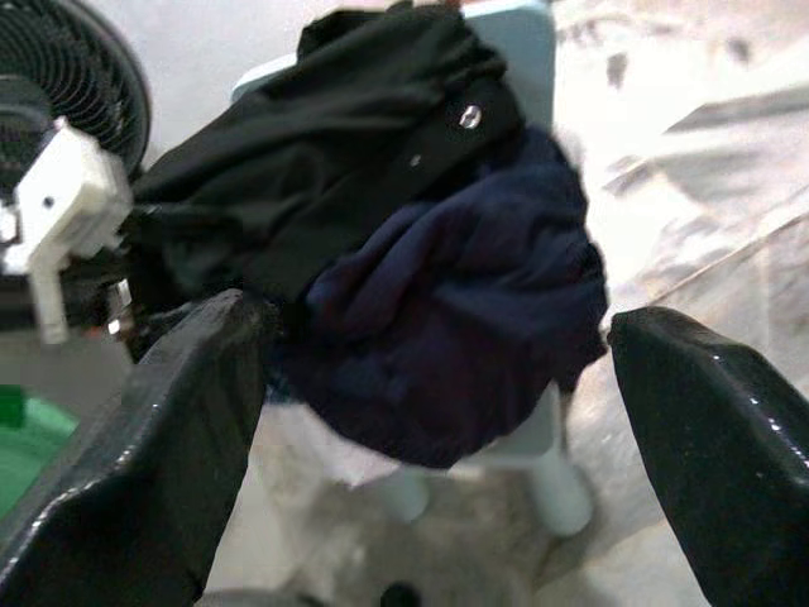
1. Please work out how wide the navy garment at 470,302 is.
Approximately 23.4 cm
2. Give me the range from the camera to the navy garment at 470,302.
Approximately 32.5 cm
